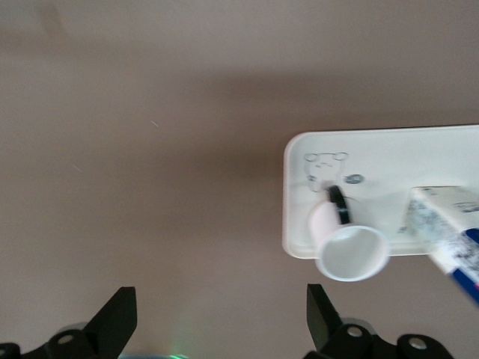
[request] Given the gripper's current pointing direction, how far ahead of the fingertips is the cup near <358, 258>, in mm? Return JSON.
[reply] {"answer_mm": 262}
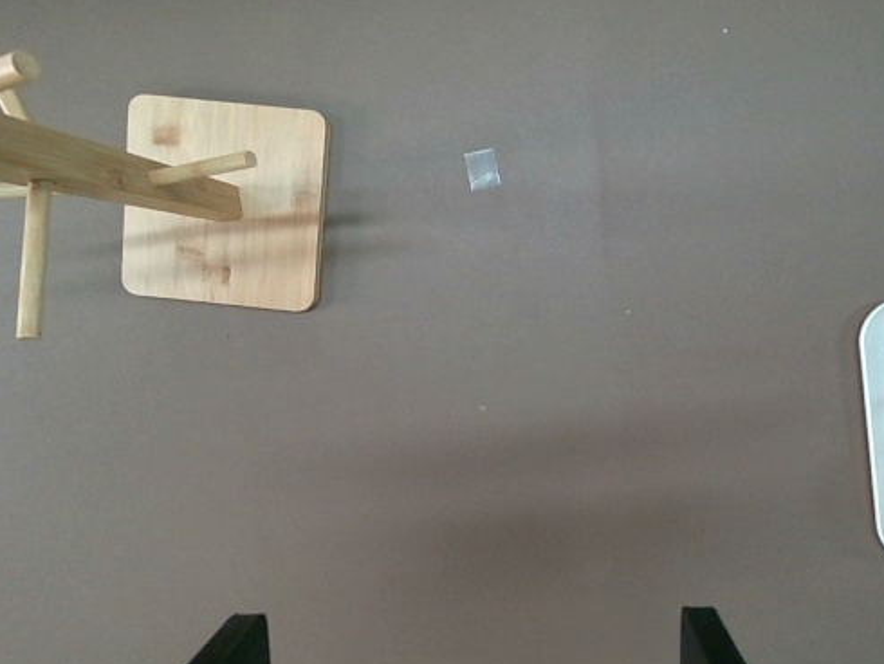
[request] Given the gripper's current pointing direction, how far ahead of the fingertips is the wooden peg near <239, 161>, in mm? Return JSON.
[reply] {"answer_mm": 272}
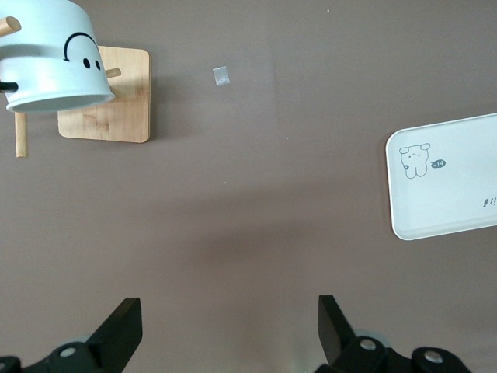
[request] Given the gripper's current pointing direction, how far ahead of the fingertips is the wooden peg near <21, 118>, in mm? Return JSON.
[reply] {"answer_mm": 162}
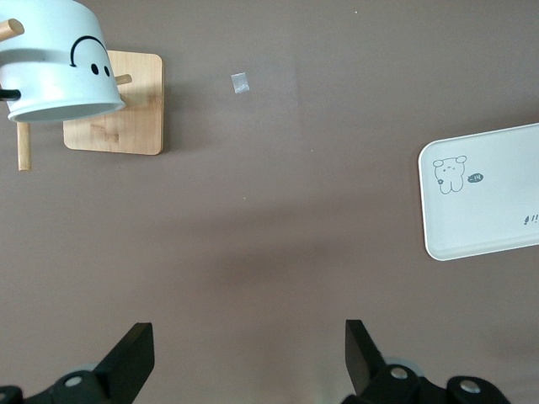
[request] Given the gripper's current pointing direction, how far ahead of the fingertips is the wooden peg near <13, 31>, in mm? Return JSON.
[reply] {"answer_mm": 63}
